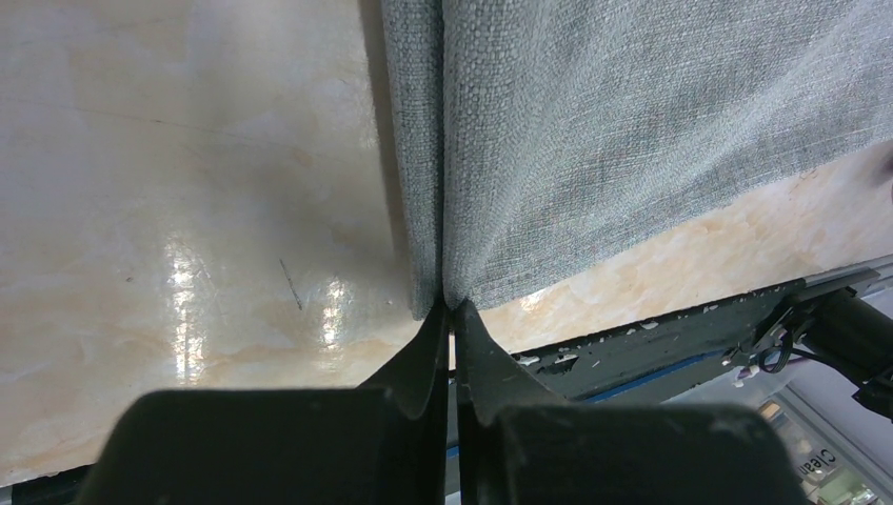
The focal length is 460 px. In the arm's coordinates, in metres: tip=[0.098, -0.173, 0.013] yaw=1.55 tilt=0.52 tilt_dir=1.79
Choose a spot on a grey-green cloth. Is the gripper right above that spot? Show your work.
Grey-green cloth: pixel (596, 116)
Spot straight below the gripper: (446, 300)
Gap right in the picture ≈ 0.046 m
Gap up in the picture ≈ 0.057 m
Picture right, in the arm's axes = (cos(yaw), sin(yaw)) = (cos(1.55), sin(1.55)) = (0.021, 1.000)
Picture up, in the arm's axes = (-sin(yaw), cos(yaw)) = (-1.000, 0.021)
Move = gap right × picture right + gap up × picture up = 0.046 × (0.021, 1.000) + 0.057 × (-1.000, 0.021) = (-0.056, 0.047) m
Goal = tip + move = (0.098, -0.173) + (-0.056, 0.047) = (0.042, -0.126) m
Length of the move = √((-0.056)² + 0.047²) = 0.073 m
Lined up (within 0.02 m)? 0.073 ≥ 0.02, so no
